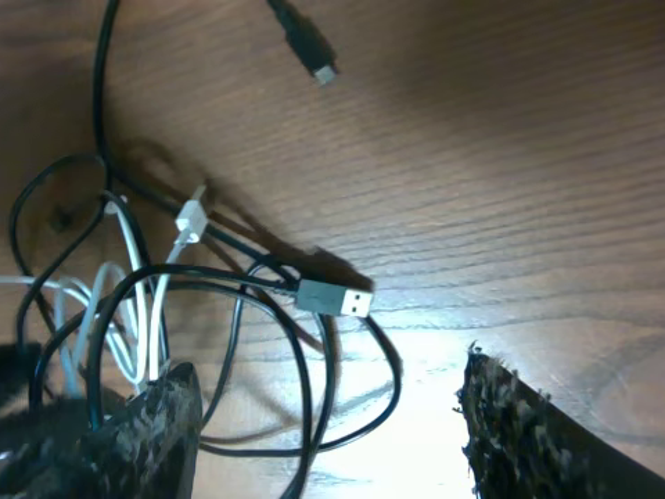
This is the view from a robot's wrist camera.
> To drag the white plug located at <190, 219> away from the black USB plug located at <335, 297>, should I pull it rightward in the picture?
no
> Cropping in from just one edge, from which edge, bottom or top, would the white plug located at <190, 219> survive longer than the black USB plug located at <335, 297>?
bottom
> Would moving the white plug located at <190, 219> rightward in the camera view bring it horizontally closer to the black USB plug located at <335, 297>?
yes
